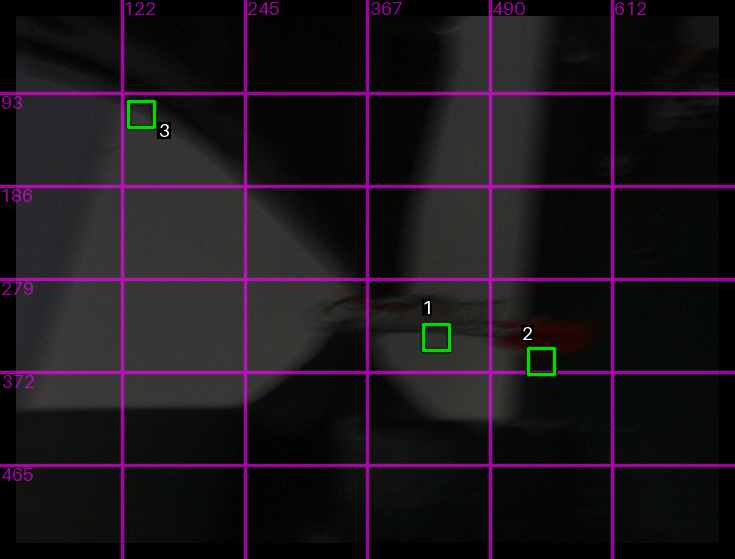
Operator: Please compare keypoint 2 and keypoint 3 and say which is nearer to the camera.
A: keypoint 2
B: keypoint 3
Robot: A: keypoint 2
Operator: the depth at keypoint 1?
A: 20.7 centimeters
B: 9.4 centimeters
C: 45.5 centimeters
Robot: C: 45.5 centimeters
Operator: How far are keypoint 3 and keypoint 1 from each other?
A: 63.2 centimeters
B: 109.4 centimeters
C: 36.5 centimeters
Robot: A: 63.2 centimeters
